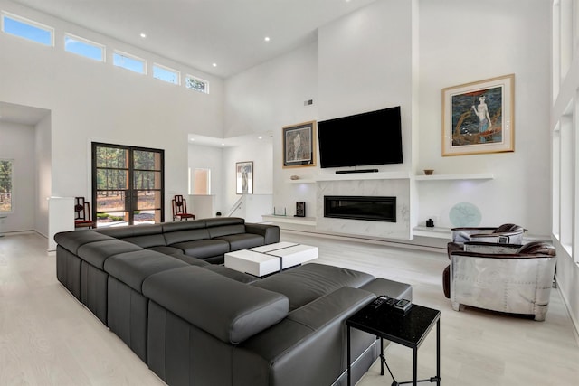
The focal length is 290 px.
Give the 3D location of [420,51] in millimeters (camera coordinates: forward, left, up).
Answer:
(5605, -2540, 2760)

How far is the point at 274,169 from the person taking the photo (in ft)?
27.6

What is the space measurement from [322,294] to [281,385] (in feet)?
3.34

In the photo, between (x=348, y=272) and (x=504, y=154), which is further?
(x=504, y=154)

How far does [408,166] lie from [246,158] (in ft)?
23.5

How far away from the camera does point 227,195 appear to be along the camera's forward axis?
12.1m

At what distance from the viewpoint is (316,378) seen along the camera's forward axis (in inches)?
53.4

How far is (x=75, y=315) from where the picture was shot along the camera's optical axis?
2.70 meters

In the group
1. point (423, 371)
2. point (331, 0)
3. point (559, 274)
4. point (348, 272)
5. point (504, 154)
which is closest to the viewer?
point (423, 371)

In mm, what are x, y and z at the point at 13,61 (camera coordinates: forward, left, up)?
(5859, 5614, 2683)

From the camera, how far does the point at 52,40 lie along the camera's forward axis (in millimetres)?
6355

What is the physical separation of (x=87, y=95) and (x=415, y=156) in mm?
7544

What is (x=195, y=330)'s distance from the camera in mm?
1461

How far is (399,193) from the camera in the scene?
5.40 m

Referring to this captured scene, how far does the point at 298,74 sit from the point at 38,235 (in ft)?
25.9

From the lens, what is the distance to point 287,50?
784 cm

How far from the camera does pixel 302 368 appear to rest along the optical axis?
49.9 inches

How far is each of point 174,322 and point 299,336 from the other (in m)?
0.75

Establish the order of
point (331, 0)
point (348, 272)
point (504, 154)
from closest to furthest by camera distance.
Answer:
point (348, 272), point (504, 154), point (331, 0)

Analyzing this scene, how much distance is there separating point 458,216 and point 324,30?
4.94 metres

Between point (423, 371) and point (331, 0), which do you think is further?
point (331, 0)

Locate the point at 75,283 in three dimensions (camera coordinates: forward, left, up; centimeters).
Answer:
(300, 222, -94)

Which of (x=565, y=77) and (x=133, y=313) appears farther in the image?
(x=565, y=77)
